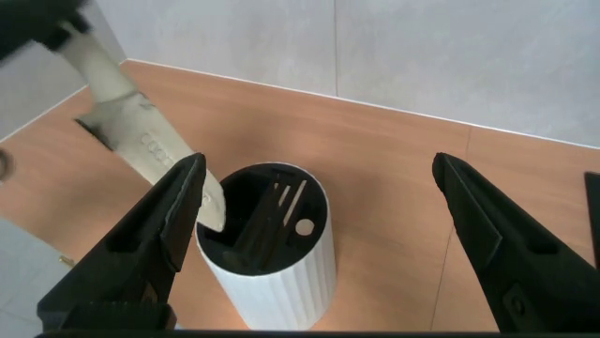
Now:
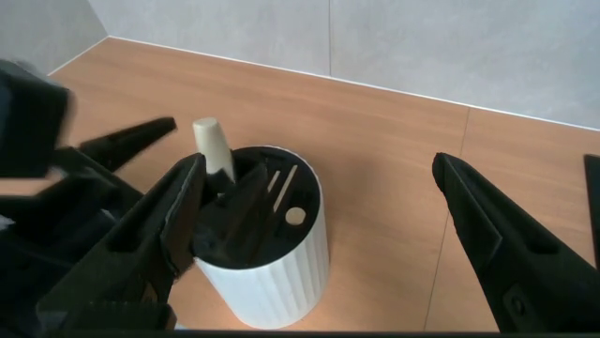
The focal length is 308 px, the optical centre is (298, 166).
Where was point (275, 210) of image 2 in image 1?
[285, 223]
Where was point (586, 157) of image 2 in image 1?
[586, 174]
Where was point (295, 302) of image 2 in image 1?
[304, 311]
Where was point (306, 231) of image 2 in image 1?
[314, 240]
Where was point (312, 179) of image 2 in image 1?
[320, 193]
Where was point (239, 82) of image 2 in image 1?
[250, 101]
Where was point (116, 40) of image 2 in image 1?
[135, 62]
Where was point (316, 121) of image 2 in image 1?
[324, 139]
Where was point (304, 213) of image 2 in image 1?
[312, 224]
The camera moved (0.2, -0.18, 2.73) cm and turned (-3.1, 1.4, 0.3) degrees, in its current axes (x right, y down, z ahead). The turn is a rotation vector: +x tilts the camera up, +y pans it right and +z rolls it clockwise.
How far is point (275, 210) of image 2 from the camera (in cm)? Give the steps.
In image 1: (285, 223)
Lens distortion: small
Corrected for the turn = (285, 223) rotated by (3.1, -1.4, -0.3) degrees = (278, 206)
Shift in y = 206 - 210 = -4 px, too small to triangulate
Estimated depth ≈ 31.0 cm
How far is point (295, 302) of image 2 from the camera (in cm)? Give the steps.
In image 1: (304, 311)
Lens distortion: small
Corrected for the turn = (304, 311) rotated by (3.1, -1.4, -0.3) degrees = (297, 291)
Shift in y = 291 - 302 = -11 px
Pixels from centre = 291 - 166 = 125 px
Depth = (focal length × move down - pixels from centre × move ahead) / shift = (308 × (-0.18) - 125 × 2.73) / (-11) = (-55.44 - 341.25) / (-11) = -396.69 / (-11) = 36.1 cm
